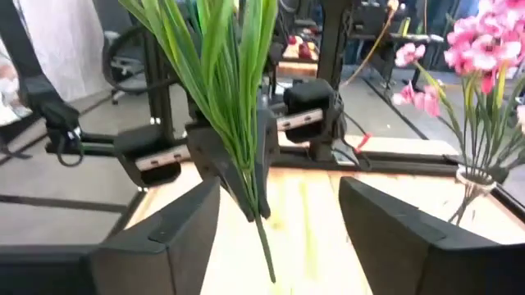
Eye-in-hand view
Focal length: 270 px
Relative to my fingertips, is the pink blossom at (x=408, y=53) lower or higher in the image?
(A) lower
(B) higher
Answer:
(B) higher
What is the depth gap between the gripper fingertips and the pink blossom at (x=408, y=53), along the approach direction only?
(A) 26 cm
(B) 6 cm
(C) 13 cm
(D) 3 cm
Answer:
(A) 26 cm
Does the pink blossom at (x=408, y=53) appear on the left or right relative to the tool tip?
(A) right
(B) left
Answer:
(A) right
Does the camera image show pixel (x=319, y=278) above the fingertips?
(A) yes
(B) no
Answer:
(B) no
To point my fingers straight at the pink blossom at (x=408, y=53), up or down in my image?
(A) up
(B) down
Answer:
(A) up
